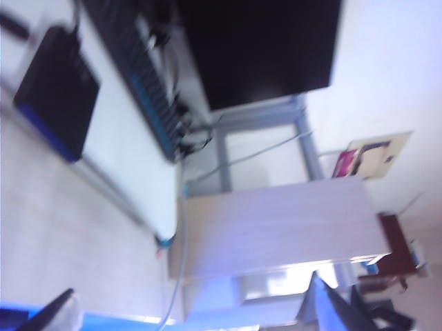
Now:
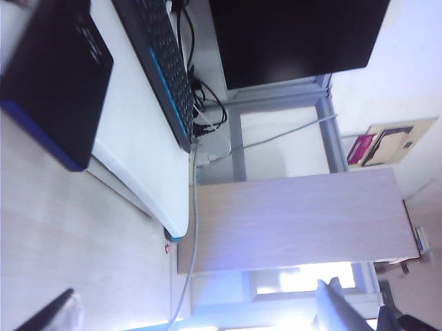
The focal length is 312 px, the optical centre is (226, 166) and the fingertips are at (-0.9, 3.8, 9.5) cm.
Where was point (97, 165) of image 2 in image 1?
[89, 167]
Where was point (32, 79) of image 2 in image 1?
[39, 91]
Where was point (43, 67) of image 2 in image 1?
[46, 84]
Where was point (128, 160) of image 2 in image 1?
[117, 163]
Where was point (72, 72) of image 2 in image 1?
[67, 90]
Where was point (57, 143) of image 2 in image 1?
[58, 136]
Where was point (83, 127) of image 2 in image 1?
[76, 129]
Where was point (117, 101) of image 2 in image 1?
[104, 116]
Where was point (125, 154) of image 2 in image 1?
[113, 157]
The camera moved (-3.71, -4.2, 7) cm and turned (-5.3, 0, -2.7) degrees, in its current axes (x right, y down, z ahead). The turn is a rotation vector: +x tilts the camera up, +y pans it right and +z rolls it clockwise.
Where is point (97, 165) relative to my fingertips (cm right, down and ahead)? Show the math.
In image 1: (89, 167)
Lens distortion: small
Without the rotation = (89, 167) rotated by (5.3, 0, 2.7) degrees = (89, 132)
Parallax in y = 132 − 165 = -33 px
Pixels from centre = 132 − 166 = -34 px
Depth = (focal length × move down − pixels from centre × move ahead) / parallax = (312 × (-4.2) − (-34) × 7) / (-33) = (-1310.4 − (-238)) / (-33) = -1072.4 / (-33) = 32.5 cm
Right of the camera = (x − centre x) × depth / focal length = (97 − 226) × 32.5 / 312 = -13.4 cm
Down from the camera = (y − centre y) × depth / focal length = (165 − 166) × 32.5 / 312 = -0.1 cm
From the fingertips = (right, down, depth) − fingertips = (-13.4, -0.1, 32.5) − (-0.9, 3.8, 9.5) = (-12.5, -3.9, 23.0) cm
Would the fingertips close on that exact spot? no
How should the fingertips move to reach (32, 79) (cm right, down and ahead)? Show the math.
In image 1: (39, 91)
Lens distortion: small
Without the rotation = (39, 91) rotated by (5.3, 0, 2.7) degrees = (38, 51)
Parallax in y = 51 − 79 = -28 px
Pixels from centre = 51 − 166 = -115 px
Depth = (focal length × move down − pixels from centre × move ahead) / parallax = (312 × (-4.2) − (-115) × 7) / (-28) = (-1310.4 − (-805)) / (-28) = -505.4 / (-28) = 18.1 cm
Right of the camera = (x − centre x) × depth / focal length = (32 − 226) × 18.1 / 312 = -11.3 cm
Down from the camera = (y − centre y) × depth / focal length = (79 − 166) × 18.1 / 312 = -5.0 cm
From the fingertips = (right, down, depth) − fingertips = (-11.3, -5.0, 18.1) − (-0.9, 3.8, 9.5) = (-10.4, -8.8, 8.6) cm
Would the fingertips close on that exact spot? no
